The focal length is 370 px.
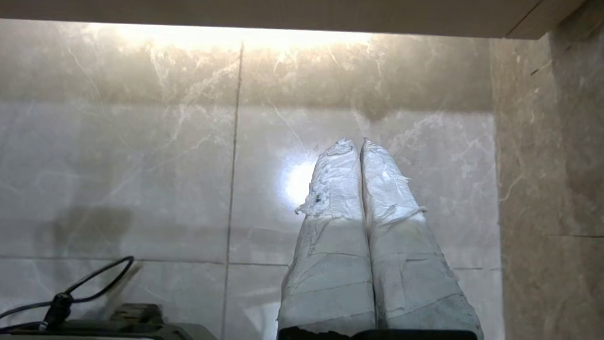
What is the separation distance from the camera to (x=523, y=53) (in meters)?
0.657

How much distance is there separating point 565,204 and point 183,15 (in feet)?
2.200

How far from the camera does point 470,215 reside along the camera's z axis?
2.447 ft

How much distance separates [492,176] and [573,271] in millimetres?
272

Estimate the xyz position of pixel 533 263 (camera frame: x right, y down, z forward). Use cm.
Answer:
(42.0, 17.0, 63.5)

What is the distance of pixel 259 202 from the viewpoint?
0.750m

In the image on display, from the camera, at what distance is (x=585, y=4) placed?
50.0 cm

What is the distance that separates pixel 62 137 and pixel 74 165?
0.212 feet

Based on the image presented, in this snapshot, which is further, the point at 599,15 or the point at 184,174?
the point at 184,174

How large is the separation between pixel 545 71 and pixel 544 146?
0.129 m

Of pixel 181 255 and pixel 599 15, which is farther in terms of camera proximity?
pixel 181 255

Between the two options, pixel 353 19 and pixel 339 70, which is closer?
pixel 353 19

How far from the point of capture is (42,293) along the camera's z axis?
72.9 centimetres

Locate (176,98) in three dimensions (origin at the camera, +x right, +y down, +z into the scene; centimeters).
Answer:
(-26.3, -15.1, 79.1)

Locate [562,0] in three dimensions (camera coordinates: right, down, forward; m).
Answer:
(0.360, -0.235, 0.483)

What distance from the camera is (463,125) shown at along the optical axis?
775 millimetres

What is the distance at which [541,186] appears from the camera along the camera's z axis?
62.0cm

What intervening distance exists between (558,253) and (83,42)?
100.8cm

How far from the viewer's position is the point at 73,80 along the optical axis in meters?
0.802

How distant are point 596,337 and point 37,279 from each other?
0.958m

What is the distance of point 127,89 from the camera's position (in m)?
0.796
